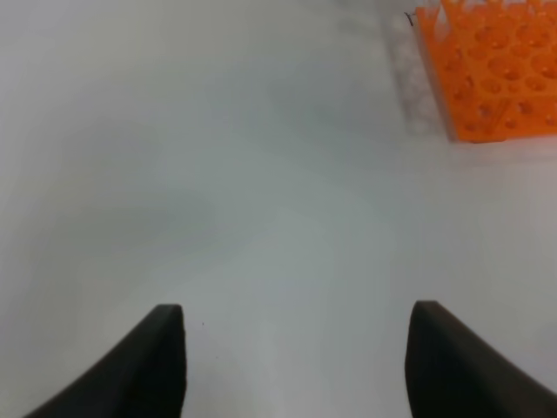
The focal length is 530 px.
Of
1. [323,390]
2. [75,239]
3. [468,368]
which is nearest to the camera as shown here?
[468,368]

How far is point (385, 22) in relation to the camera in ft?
1.751

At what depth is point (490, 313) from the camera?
0.380m

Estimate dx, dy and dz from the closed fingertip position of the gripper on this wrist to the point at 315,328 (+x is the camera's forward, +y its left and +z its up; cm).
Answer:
(24.4, -1.9, -5.1)

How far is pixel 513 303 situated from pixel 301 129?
0.714 ft

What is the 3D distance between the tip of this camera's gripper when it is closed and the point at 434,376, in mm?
32

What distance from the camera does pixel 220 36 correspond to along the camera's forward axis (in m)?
0.514

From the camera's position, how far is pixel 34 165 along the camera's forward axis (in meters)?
0.427

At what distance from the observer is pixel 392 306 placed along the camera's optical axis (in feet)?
1.243

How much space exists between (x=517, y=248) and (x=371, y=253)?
113mm

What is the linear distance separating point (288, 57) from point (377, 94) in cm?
9.2

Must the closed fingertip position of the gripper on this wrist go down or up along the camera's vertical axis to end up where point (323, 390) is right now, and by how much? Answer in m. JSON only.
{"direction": "down", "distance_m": 0.086}

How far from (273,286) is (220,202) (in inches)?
3.26

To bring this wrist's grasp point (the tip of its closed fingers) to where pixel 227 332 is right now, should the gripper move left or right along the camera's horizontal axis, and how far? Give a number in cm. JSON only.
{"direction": "left", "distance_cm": 4.2}

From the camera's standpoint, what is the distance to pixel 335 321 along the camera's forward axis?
14.59 inches

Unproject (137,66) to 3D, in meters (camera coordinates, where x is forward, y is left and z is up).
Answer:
(0.488, 0.133, 0.134)

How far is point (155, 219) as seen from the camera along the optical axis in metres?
0.406

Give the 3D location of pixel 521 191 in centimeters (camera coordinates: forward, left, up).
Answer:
(43.6, -19.5, 1.7)

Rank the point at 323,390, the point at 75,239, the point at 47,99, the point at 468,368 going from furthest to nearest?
the point at 47,99
the point at 75,239
the point at 323,390
the point at 468,368

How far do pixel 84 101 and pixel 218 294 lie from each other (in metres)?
0.218

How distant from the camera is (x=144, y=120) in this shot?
17.94 inches

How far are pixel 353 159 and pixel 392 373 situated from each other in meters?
0.177

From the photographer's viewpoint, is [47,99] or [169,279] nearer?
[169,279]

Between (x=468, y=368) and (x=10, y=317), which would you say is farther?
(x=10, y=317)

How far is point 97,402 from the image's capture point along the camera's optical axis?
8.1cm

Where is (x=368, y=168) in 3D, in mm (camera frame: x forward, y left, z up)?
(441, -71, 37)

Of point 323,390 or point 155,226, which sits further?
point 155,226
